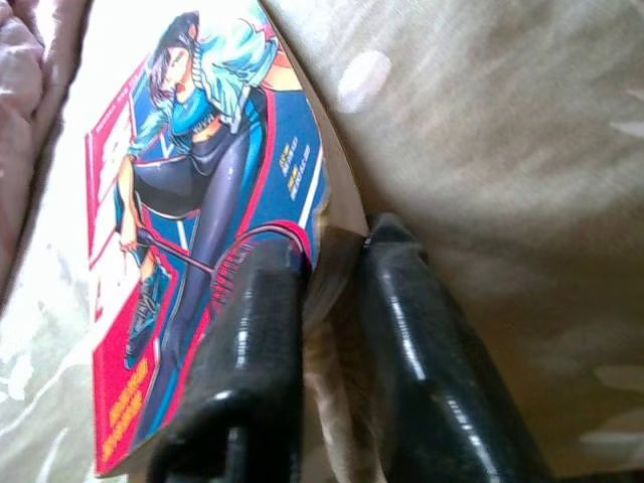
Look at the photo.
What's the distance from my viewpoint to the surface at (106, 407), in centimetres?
about 17.8 cm
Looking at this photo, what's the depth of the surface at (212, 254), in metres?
about 0.149 m
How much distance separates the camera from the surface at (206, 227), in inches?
about 6.2 in
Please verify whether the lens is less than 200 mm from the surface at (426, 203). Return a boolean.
true
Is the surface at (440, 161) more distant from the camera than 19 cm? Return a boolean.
false
